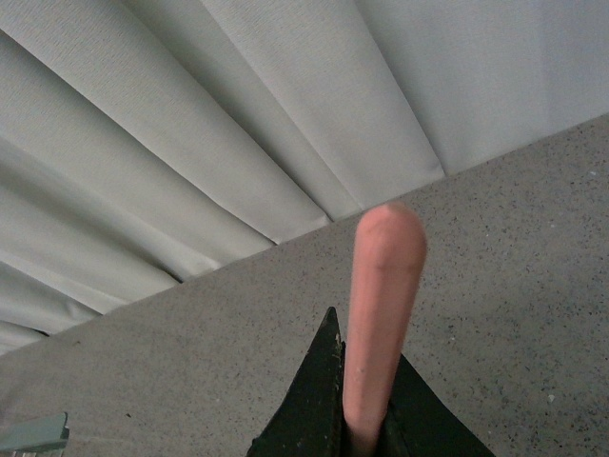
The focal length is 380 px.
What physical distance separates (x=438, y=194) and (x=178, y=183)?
0.272 metres

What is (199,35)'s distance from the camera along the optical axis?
0.297 m

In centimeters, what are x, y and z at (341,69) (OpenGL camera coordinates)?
(2.8, 12.6, -28.9)

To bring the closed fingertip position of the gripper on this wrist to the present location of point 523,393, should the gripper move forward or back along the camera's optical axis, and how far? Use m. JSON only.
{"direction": "forward", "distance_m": 0.165}

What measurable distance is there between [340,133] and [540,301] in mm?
212

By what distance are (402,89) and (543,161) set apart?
5.81 inches

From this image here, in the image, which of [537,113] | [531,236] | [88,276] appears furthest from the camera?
[88,276]

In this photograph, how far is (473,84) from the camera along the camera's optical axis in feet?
1.085

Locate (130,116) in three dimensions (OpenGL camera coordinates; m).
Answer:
(-0.141, 0.095, -0.305)

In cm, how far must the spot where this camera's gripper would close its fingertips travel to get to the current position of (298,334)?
31.3

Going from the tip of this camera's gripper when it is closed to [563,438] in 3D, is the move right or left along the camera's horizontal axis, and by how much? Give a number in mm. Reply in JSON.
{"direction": "right", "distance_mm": 159}

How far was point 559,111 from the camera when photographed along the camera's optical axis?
335 mm

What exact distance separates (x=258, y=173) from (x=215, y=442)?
0.923ft

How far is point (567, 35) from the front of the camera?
0.914 ft

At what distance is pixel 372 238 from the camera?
0.050m

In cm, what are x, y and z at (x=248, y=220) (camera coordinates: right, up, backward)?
(-6.4, 1.5, -43.7)

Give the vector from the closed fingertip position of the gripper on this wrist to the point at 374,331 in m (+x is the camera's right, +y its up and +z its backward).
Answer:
(0.003, 0.008, 0.044)

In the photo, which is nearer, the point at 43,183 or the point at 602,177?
the point at 602,177

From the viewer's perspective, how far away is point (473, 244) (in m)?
0.344

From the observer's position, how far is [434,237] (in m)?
0.370

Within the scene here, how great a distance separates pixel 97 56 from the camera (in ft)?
0.882

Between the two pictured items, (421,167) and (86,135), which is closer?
(86,135)

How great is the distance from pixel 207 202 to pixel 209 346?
0.180 meters

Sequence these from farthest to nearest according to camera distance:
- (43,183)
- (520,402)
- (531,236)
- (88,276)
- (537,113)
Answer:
(88,276)
(43,183)
(537,113)
(531,236)
(520,402)

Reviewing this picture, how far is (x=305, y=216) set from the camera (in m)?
0.448

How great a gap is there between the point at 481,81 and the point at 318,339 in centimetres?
32.6

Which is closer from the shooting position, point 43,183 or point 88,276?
point 43,183
